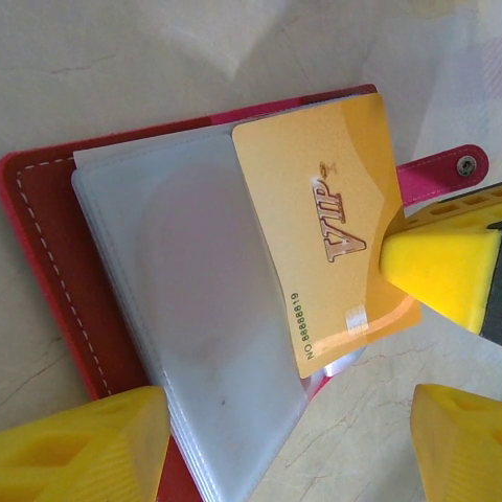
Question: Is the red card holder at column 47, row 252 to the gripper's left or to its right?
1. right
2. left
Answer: 2.

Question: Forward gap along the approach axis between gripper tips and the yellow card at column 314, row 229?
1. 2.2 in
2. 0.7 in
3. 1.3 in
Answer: 1.

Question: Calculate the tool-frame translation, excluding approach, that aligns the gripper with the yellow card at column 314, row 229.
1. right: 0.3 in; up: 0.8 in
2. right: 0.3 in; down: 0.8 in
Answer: 1.

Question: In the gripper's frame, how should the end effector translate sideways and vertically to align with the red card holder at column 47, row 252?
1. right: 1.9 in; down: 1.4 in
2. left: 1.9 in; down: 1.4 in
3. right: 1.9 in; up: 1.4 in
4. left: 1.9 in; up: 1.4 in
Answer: 4.

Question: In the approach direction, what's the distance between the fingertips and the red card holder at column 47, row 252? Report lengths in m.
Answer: 0.006 m

